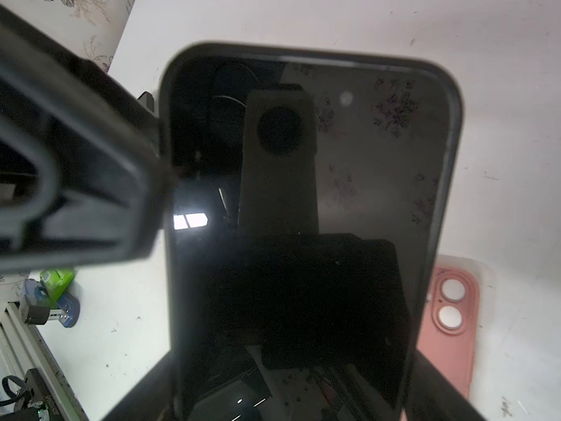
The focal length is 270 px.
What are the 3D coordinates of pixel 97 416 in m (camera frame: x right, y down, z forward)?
(-0.241, 0.253, 0.362)

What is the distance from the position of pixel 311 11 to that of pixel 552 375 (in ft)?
1.230

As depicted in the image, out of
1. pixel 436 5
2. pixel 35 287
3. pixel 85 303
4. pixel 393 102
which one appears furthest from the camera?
pixel 35 287

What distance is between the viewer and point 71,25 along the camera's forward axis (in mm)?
578

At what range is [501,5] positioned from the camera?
0.213m

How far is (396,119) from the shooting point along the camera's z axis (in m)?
0.067

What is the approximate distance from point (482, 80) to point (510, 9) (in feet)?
0.193

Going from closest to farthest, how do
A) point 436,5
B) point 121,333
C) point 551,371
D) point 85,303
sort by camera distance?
point 551,371
point 436,5
point 121,333
point 85,303

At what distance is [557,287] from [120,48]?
76.1 cm

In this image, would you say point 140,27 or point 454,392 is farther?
point 140,27

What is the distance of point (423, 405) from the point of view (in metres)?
0.075

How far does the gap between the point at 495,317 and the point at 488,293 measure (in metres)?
0.014

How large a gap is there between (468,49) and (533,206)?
130mm

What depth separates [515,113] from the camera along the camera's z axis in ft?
0.632

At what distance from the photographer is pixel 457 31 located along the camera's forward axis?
22.7cm

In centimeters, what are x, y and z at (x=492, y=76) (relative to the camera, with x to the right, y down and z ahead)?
(16.5, -9.8, 20.6)

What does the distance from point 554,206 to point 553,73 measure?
0.298ft

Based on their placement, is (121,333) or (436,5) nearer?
(436,5)

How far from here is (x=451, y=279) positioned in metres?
0.190

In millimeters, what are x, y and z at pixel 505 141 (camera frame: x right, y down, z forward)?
(164, -47, 192)

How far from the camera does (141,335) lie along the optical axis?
35.0 cm

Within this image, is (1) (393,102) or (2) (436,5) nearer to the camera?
(1) (393,102)

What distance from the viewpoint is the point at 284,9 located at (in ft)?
1.135
